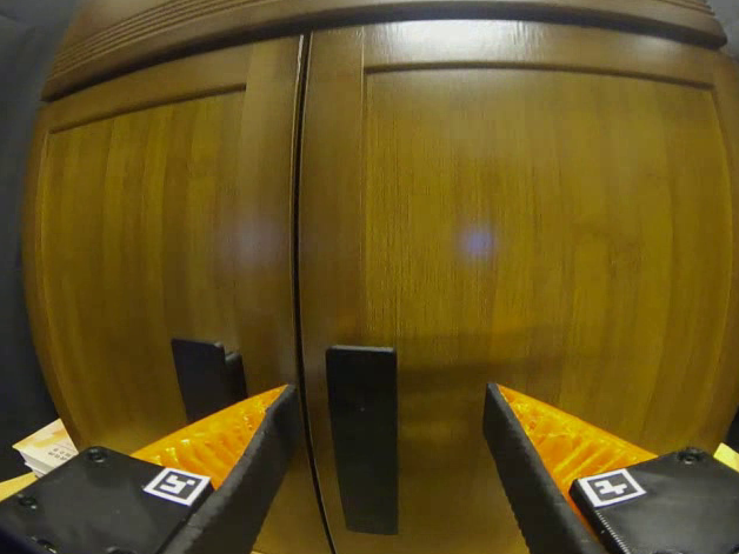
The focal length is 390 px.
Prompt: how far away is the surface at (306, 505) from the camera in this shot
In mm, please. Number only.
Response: 210

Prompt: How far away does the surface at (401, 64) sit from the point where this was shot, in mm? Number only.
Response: 164

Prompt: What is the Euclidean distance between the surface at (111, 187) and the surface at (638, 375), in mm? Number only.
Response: 339

